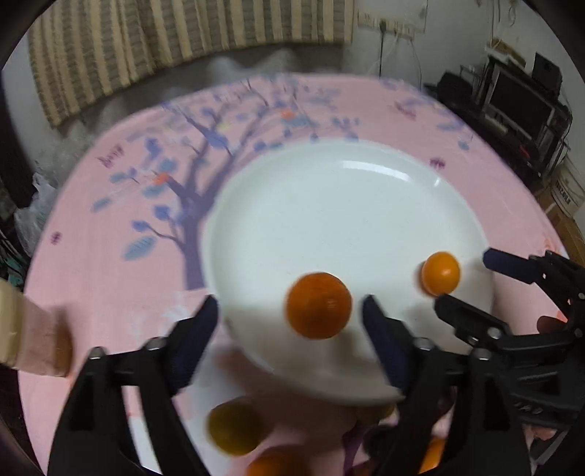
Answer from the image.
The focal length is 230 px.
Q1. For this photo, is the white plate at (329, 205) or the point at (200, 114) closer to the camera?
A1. Going with the white plate at (329, 205).

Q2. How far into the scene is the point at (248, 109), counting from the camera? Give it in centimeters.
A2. It's 36.4 cm away.

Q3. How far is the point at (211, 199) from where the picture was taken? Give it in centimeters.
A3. The point at (211, 199) sits about 23.8 cm away.

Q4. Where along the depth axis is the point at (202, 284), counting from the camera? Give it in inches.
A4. It's about 7.1 in away.

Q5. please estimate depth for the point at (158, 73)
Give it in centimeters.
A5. Depth: 62.8 cm.

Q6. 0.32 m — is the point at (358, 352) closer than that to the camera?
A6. yep

